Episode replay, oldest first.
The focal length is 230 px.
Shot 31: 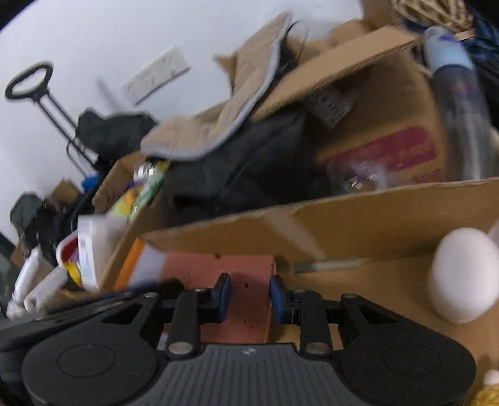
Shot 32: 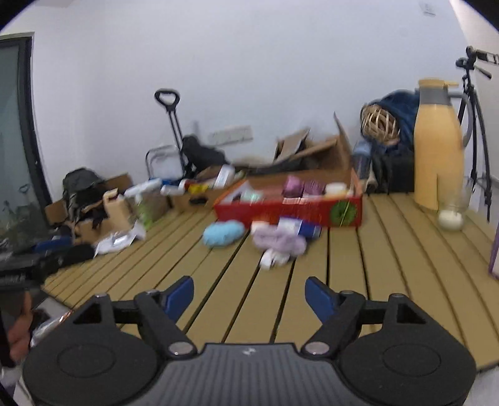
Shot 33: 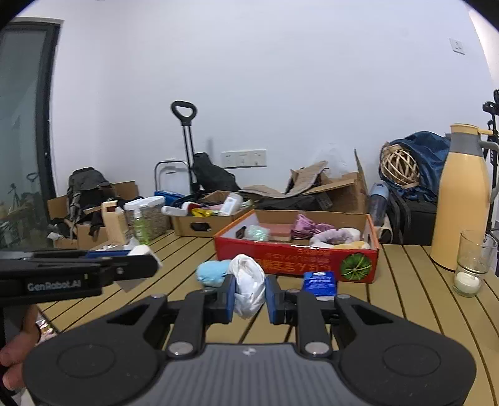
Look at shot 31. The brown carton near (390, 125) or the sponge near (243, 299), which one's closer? sponge
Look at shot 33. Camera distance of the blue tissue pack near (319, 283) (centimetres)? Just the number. 36.3
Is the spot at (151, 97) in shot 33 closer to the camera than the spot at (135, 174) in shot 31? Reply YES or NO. NO
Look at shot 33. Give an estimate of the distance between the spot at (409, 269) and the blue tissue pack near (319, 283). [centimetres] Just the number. 22.2
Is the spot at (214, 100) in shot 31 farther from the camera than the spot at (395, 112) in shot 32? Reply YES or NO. NO
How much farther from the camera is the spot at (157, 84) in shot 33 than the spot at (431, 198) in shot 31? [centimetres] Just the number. 112.7
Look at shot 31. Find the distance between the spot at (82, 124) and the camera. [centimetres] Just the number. 47.6
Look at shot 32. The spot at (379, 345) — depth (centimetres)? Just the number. 5.0
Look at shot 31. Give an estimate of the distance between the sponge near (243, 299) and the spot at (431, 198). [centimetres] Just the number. 13.7
